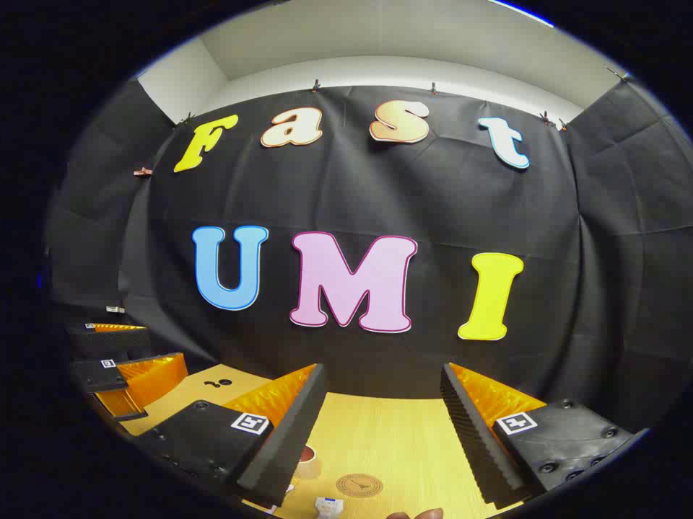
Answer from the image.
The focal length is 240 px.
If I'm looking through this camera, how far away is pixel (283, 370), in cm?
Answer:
70.8 centimetres
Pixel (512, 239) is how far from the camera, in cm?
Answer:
56.7 centimetres
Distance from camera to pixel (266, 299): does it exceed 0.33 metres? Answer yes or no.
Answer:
yes
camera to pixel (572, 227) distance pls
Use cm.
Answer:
51.5 centimetres
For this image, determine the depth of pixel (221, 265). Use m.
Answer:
0.712 metres
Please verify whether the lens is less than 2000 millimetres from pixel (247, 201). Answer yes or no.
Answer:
yes
